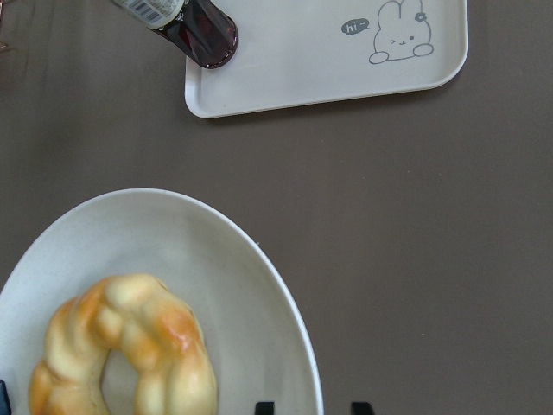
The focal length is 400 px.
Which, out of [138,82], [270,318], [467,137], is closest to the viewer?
[270,318]

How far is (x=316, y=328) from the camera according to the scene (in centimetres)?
39.5

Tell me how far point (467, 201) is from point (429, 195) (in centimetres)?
3.2

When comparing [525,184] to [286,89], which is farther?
[286,89]

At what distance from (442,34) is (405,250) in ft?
0.67

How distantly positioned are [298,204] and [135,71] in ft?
0.99

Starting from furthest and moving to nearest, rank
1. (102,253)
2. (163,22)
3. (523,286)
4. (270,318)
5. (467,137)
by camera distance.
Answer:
(163,22) → (467,137) → (523,286) → (102,253) → (270,318)

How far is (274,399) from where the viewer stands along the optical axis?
0.17 meters

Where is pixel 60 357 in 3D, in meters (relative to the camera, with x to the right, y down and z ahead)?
(-0.107, 0.075, 0.197)

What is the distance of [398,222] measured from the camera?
37.2 cm

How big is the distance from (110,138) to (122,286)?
1.325 feet

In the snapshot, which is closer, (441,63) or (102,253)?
(102,253)

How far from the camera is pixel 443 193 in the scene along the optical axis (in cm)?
35.8

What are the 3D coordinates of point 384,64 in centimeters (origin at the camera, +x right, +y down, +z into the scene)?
(10.4, -13.9, 39.1)

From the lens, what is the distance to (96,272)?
0.733 ft

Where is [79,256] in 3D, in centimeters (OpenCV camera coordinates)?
(-11.0, 2.8, 22.2)

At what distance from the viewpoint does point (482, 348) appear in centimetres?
33.4

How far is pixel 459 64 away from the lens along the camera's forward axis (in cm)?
35.3

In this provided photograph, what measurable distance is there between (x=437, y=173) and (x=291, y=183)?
0.14m

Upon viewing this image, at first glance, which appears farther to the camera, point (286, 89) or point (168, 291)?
point (286, 89)

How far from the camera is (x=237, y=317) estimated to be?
7.35 inches

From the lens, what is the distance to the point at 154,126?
1.675 ft

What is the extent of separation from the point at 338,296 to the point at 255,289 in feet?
0.74
